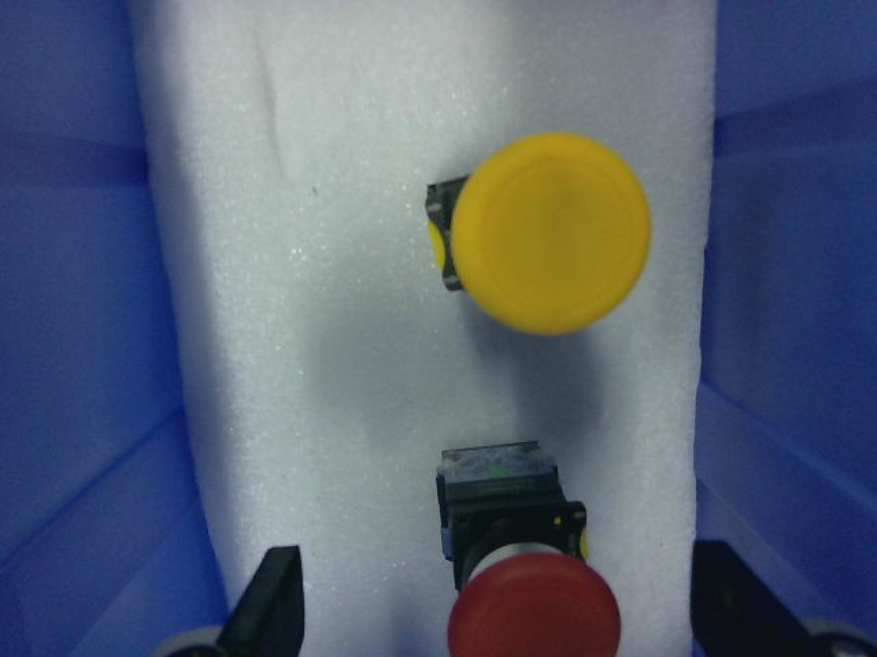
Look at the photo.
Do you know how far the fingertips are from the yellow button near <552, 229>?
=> approx. 0.087 m
